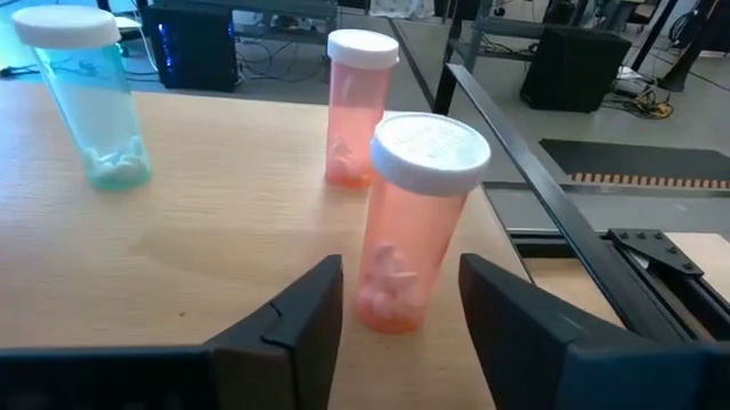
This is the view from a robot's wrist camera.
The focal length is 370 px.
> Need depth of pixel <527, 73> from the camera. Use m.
Somewhere near 3.211 m.
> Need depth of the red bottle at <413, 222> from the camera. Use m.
Somewhere near 0.087 m.
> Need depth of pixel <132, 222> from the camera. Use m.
Somewhere near 0.136 m.
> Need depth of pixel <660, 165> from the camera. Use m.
Somewhere near 2.525 m.
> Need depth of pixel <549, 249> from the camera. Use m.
Somewhere near 0.361 m.
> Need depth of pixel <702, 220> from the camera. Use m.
Somewhere near 2.077 m.
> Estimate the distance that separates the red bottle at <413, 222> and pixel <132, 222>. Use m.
The distance is about 0.110 m.
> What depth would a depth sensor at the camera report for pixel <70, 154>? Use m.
Roughly 0.163 m from the viewpoint.
